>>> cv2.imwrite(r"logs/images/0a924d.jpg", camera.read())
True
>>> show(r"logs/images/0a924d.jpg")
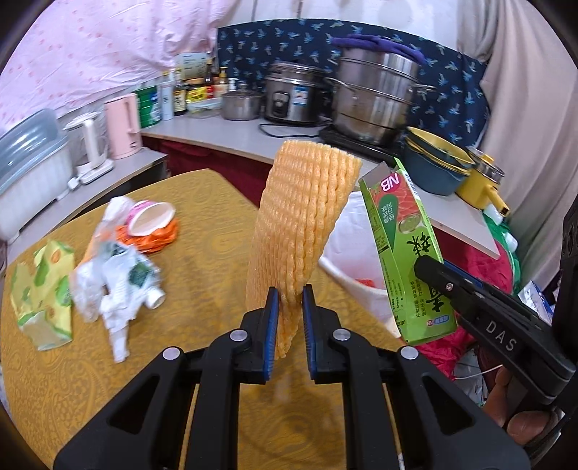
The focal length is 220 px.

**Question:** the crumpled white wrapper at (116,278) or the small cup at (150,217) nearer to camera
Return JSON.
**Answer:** {"result": "crumpled white wrapper"}

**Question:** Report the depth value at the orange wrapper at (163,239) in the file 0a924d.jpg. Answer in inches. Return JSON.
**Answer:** {"result_in": 12.4}

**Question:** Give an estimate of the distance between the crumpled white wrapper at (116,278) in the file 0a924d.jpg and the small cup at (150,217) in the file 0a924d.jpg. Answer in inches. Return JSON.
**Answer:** {"result_in": 5.4}

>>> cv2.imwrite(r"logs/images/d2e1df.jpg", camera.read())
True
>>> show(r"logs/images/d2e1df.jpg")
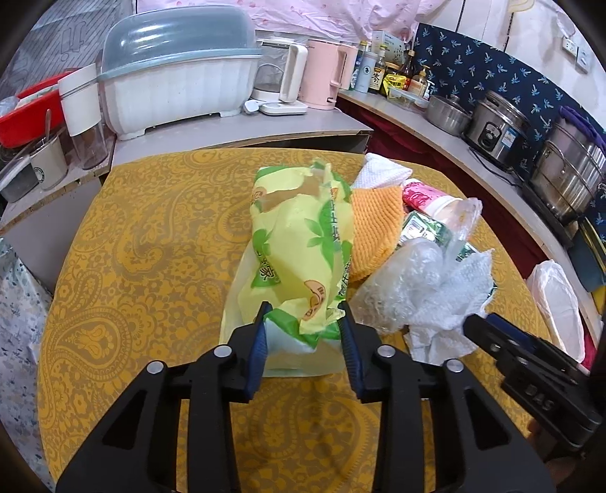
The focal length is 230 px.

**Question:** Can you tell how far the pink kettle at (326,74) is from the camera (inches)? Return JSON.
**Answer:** {"result_in": 22.7}

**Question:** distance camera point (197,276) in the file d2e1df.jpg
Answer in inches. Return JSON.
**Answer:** {"result_in": 7.6}

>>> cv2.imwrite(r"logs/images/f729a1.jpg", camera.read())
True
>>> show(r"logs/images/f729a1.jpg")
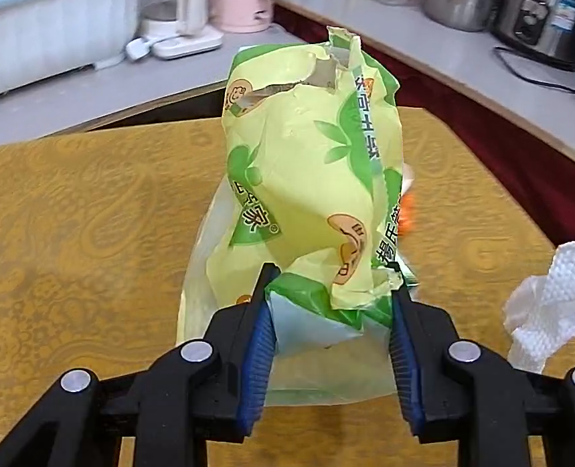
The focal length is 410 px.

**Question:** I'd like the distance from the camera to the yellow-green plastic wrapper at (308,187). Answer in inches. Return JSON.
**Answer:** {"result_in": 4.4}

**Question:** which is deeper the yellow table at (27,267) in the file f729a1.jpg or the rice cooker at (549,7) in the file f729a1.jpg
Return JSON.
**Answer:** {"result": "rice cooker"}

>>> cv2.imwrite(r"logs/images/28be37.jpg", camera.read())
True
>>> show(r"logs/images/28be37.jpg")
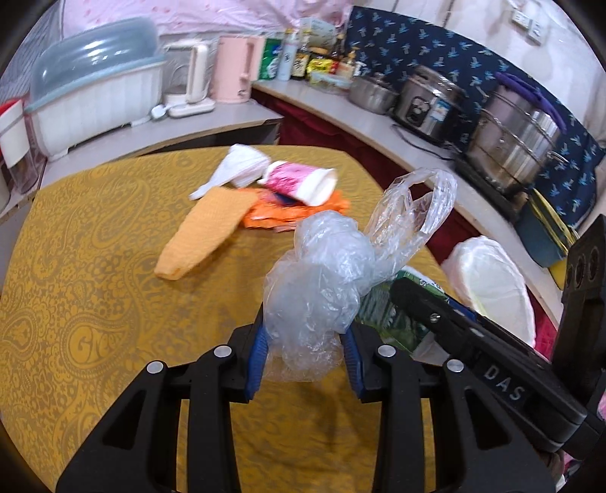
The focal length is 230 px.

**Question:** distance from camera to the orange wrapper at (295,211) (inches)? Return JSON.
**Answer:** {"result_in": 11.0}

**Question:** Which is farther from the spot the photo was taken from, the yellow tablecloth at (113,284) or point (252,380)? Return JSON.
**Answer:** {"result": "yellow tablecloth at (113,284)"}

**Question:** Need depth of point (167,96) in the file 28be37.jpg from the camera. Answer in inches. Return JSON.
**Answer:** {"result_in": 18.8}

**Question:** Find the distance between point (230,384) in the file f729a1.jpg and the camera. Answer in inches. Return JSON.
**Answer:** {"result_in": 3.1}

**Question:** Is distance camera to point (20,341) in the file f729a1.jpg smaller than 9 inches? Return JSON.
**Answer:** {"result": false}

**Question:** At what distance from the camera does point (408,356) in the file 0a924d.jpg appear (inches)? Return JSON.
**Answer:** {"result_in": 2.4}

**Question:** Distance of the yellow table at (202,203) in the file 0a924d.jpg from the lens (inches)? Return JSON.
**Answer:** {"result_in": 16.9}

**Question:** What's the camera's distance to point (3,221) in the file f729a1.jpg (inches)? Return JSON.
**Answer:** {"result_in": 14.2}

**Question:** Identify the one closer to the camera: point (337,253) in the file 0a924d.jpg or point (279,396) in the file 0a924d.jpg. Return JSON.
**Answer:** {"result": "point (279,396) in the file 0a924d.jpg"}

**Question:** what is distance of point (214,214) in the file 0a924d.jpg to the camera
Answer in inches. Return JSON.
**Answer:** {"result_in": 16.0}

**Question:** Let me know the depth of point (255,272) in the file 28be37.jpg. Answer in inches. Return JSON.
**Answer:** {"result_in": 9.4}

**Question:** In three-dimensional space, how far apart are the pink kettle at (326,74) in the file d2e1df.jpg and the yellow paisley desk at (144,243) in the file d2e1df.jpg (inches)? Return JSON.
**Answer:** {"result_in": 27.1}

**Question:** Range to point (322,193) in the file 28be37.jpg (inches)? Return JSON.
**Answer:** {"result_in": 11.7}

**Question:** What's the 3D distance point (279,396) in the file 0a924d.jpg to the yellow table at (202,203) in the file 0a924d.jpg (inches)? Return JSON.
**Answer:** {"result_in": 14.7}

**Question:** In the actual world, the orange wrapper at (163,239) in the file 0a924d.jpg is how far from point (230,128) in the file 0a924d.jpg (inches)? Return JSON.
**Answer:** {"result_in": 22.2}

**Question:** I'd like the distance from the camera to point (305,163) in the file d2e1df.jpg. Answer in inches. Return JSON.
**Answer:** {"result_in": 13.6}

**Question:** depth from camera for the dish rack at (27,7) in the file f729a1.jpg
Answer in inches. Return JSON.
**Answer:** {"result_in": 17.7}

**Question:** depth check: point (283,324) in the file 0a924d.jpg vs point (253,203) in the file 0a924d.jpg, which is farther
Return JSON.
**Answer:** {"result": "point (253,203) in the file 0a924d.jpg"}

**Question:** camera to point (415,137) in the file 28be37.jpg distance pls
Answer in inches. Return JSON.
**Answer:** {"result_in": 26.4}

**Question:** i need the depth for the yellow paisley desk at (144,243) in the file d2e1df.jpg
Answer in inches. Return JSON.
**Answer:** {"result_in": 8.0}

